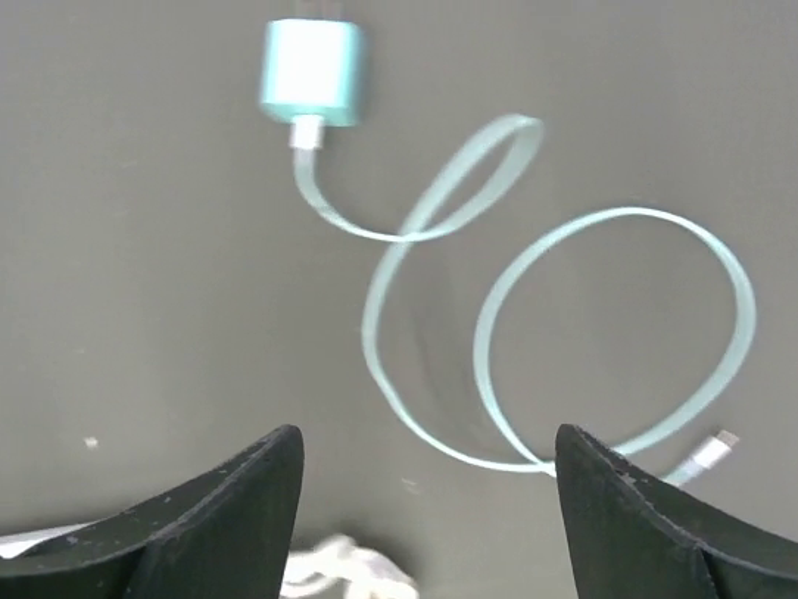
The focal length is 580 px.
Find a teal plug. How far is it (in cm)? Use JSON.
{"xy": [314, 55], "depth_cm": 28.2}
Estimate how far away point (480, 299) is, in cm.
30.3
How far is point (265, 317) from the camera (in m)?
0.313
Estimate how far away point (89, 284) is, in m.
0.321
